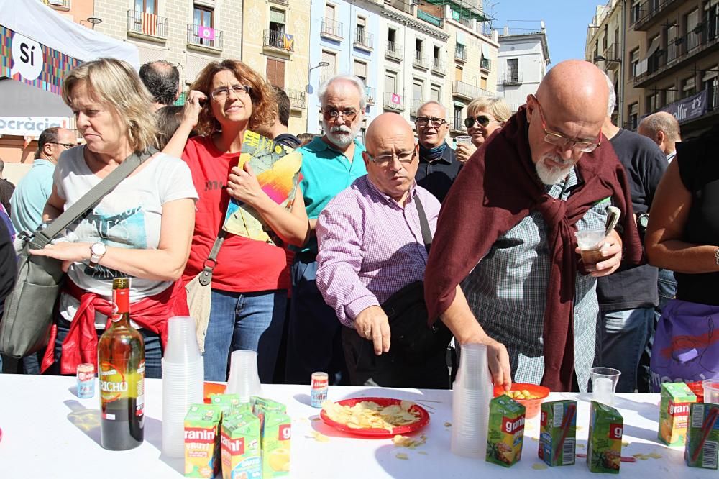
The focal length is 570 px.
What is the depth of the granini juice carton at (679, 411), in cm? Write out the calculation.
Opposite edges: (679, 382), (674, 447)
Real size ≈ 17.2 cm
Size in the image = sqrt((679 - 674)^2 + (447 - 382)^2) = 65 px
Depth = focal length * real size / size in the image = 570 * 17.2 / 65 = 150.8 cm
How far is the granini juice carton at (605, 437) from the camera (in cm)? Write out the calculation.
Opposite edges: (607, 405), (602, 472)
Real size ≈ 15.9 cm
Size in the image = sqrt((607 - 602)^2 + (472 - 405)^2) = 67 px
Depth = focal length * real size / size in the image = 570 * 15.9 / 67 = 135.3 cm
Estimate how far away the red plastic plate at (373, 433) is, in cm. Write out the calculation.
Opposite edges: (319, 417), (429, 417)
Real size ≈ 28.9 cm
Size in the image = 429 - 319 = 110 px
Depth = focal length * real size / size in the image = 570 * 28.9 / 110 = 149.8 cm
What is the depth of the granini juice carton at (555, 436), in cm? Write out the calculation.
Opposite edges: (558, 400), (556, 466)
Real size ≈ 15.8 cm
Size in the image = sqrt((558 - 556)^2 + (466 - 400)^2) = 66 px
Depth = focal length * real size / size in the image = 570 * 15.8 / 66 = 136.5 cm
